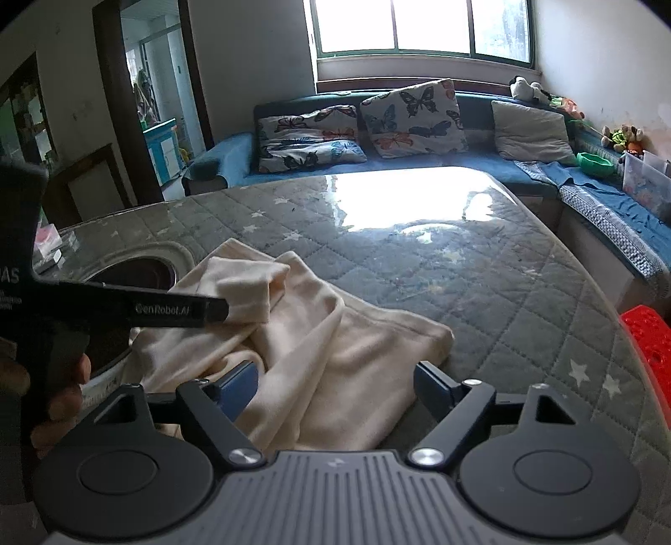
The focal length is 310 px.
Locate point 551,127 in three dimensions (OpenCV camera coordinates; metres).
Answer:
(1.425, -1.088, 1.492)

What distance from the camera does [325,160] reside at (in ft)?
5.14

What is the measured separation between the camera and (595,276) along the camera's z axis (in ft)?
3.56

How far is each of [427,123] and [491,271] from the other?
168.4 centimetres

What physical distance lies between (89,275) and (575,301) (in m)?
0.66

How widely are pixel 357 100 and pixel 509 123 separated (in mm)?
989

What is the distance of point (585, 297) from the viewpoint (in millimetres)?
249

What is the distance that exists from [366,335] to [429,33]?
289.7 cm

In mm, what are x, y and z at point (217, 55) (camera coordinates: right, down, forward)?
(-782, -1556, 1522)

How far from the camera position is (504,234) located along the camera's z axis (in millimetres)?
346

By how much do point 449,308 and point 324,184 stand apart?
34.3cm

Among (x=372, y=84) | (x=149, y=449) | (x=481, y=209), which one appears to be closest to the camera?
(x=149, y=449)

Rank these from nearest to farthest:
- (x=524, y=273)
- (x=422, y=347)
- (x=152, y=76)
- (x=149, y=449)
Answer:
(x=149, y=449), (x=422, y=347), (x=524, y=273), (x=152, y=76)

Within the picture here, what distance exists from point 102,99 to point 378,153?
85.94 inches

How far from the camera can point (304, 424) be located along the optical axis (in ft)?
0.62

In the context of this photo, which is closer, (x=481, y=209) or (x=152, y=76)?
(x=481, y=209)

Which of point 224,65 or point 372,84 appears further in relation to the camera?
point 372,84

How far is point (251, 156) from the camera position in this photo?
65.92 inches

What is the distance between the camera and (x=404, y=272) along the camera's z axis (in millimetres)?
309

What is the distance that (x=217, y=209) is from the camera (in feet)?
1.62

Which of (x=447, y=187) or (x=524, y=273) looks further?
(x=447, y=187)

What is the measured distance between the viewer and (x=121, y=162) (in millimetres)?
1970

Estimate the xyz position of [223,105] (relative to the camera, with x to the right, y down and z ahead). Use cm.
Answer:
(-76.4, -127.0, 176.0)
